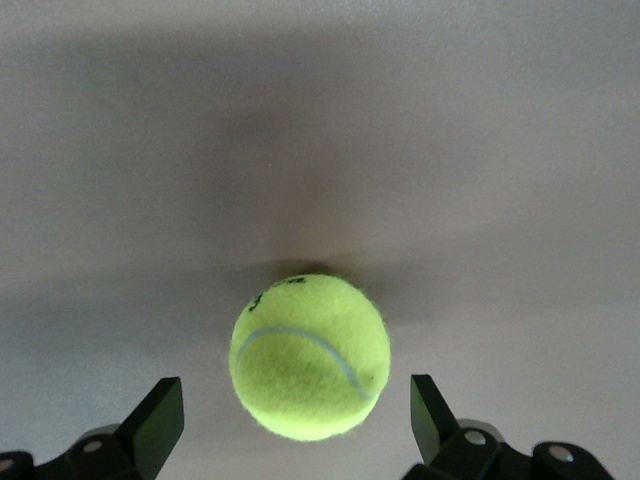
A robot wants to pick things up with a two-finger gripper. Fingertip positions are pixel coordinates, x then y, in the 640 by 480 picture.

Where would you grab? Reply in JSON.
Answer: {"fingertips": [[212, 352], [408, 347]]}

